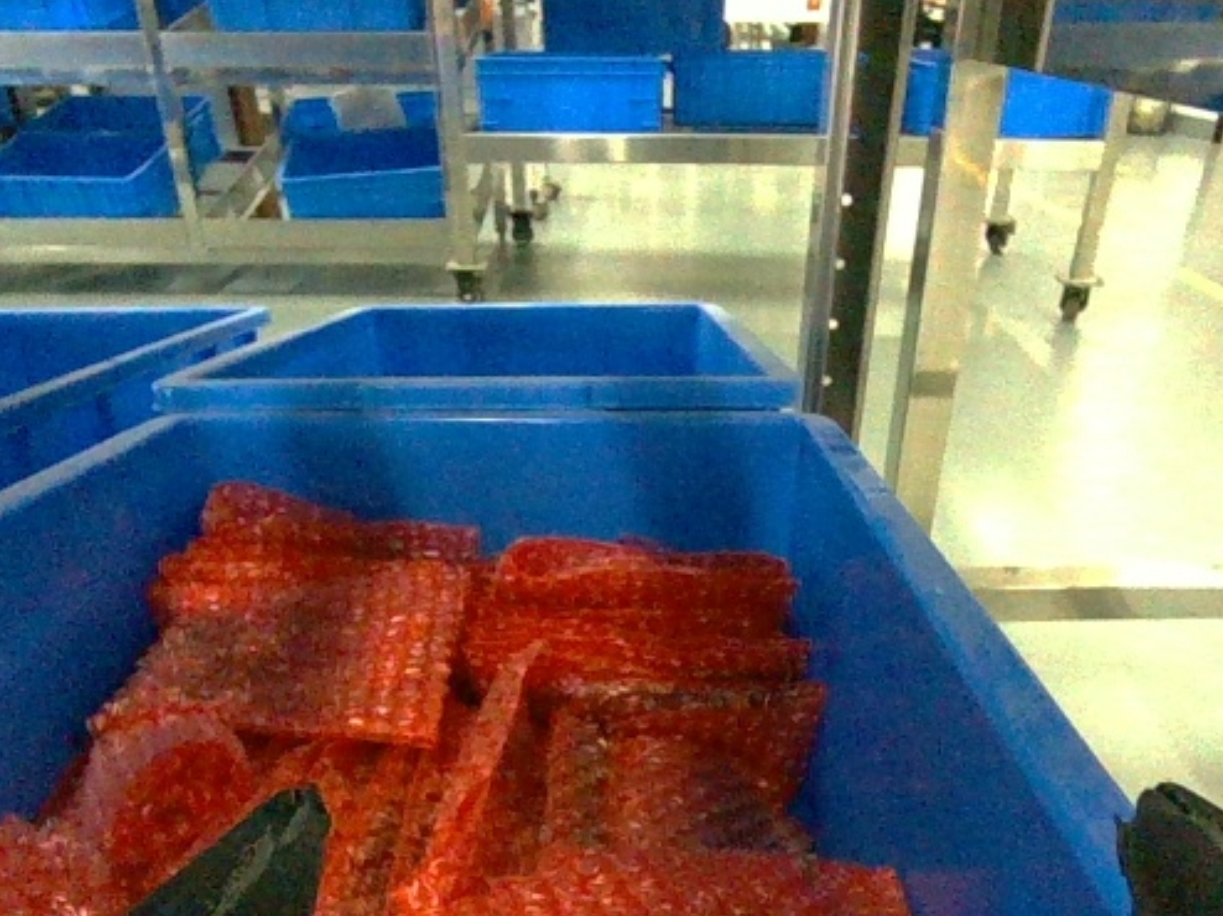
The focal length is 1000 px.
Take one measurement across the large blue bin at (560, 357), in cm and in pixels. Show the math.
True size ≈ 34.8 cm
Edge pixels: (221, 357), (776, 357)
Size in the image = 776 − 221 = 555 px
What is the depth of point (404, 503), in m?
0.52
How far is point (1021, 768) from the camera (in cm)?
21.2
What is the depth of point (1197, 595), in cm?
88.7
